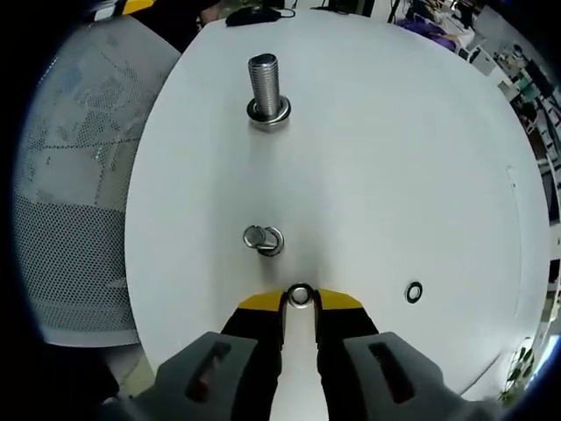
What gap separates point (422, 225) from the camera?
0.13 metres

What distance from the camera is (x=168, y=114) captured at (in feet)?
0.53

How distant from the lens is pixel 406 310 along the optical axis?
11.9cm

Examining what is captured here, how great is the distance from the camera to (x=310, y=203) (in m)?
0.14

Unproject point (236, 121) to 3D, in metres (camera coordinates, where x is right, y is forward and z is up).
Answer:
(-0.052, 0.155, 0.084)

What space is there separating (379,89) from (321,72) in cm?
7.2

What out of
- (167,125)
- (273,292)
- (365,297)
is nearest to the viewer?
(273,292)

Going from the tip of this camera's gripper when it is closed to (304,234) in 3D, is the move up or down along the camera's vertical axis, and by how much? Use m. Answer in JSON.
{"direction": "up", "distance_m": 0.038}

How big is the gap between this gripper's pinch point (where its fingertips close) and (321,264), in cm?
1.9

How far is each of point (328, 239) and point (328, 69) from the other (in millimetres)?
197

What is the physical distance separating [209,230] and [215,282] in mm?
41

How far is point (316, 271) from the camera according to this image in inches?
5.02

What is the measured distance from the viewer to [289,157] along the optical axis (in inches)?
5.75

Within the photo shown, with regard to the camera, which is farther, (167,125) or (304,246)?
(167,125)

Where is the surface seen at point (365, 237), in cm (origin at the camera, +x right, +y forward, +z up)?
(5.6, 13.3, -2.1)

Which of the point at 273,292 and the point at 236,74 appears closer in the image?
the point at 273,292

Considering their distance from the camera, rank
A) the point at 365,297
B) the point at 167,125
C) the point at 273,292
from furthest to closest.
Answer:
the point at 167,125 → the point at 365,297 → the point at 273,292

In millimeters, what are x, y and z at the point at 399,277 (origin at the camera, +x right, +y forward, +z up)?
(88, 126, -55)

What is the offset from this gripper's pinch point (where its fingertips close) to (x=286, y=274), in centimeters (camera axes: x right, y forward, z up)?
(-1.5, -0.1, 0.9)

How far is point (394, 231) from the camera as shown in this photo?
0.438 ft

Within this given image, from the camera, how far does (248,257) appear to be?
0.13 meters

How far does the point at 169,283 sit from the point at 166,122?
0.17 meters

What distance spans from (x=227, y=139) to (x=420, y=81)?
292 millimetres

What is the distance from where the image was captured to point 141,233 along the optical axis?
13.2 cm

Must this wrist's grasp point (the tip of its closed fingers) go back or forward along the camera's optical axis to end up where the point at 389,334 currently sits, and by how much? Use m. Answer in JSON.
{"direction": "back", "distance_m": 0.072}

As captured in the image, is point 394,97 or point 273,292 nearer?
point 273,292
